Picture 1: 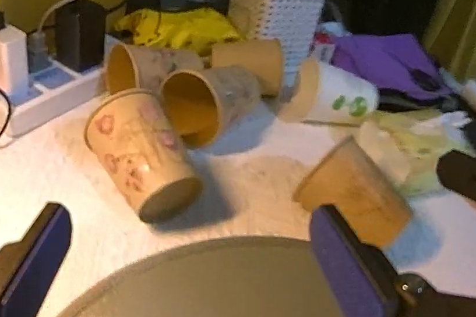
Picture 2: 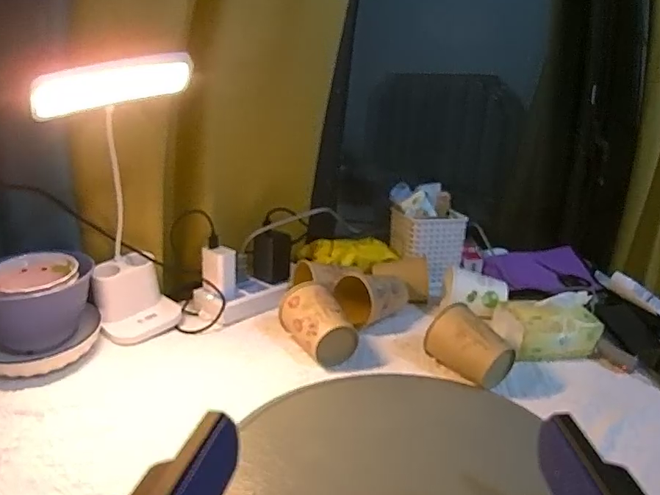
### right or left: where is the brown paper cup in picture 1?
left

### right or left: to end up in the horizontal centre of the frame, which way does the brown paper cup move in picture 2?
left

